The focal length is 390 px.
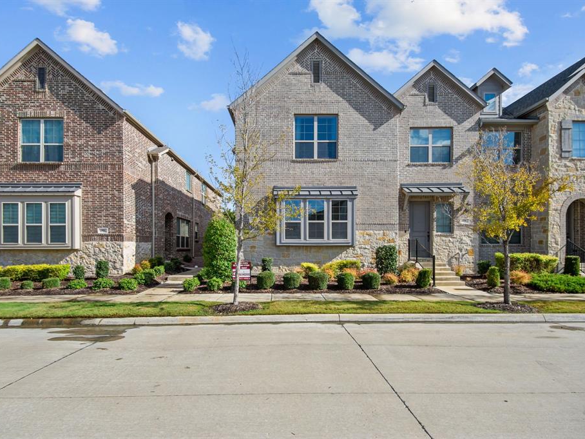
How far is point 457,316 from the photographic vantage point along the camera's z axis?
33.4ft

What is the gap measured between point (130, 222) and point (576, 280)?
17.5 m

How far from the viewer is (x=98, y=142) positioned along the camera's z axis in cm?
1626

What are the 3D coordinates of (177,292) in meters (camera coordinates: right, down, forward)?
(-4.01, 2.54, 13.56)

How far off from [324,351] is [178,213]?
17708mm

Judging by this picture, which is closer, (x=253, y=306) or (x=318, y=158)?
(x=253, y=306)

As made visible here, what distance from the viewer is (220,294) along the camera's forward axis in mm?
13086

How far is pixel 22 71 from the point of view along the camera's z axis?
640 inches

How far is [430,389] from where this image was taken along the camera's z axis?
5.17 meters

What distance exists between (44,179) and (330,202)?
1205 cm

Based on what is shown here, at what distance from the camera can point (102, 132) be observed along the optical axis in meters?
16.3

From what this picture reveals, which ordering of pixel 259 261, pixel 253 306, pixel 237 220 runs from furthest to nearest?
1. pixel 259 261
2. pixel 237 220
3. pixel 253 306

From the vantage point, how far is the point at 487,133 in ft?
58.5

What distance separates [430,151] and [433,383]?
14.4 m

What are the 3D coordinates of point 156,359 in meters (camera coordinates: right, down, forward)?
(-2.26, 2.32, 6.46)

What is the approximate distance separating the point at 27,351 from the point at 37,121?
12888mm

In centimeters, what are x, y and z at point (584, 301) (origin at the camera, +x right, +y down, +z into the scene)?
(876, 246, 1210)

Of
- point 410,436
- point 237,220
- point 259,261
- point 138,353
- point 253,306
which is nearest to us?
point 410,436

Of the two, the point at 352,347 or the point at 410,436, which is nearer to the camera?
the point at 410,436

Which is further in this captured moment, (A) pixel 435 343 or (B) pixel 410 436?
(A) pixel 435 343

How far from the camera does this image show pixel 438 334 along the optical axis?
8.47 metres

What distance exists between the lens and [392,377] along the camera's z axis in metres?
5.61

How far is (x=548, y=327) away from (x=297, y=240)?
9293 mm
